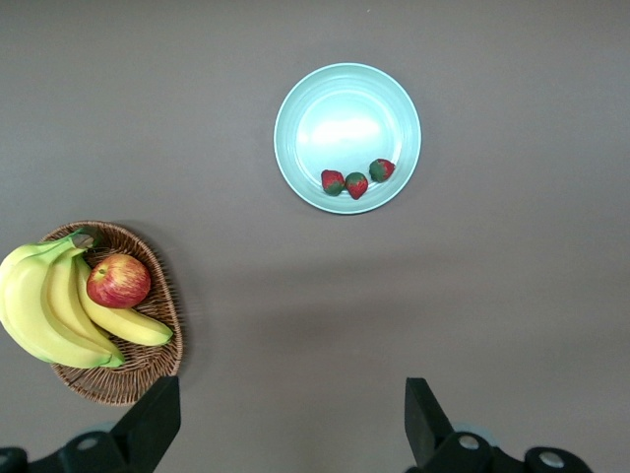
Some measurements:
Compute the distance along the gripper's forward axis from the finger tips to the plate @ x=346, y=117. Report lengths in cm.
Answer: 38.1
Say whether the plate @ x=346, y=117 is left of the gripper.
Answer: no
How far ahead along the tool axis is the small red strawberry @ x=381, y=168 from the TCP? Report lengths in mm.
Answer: 356
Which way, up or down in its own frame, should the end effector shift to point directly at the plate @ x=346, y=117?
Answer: up
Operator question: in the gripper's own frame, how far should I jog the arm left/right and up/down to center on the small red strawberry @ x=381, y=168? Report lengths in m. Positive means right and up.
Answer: (+0.094, +0.128)
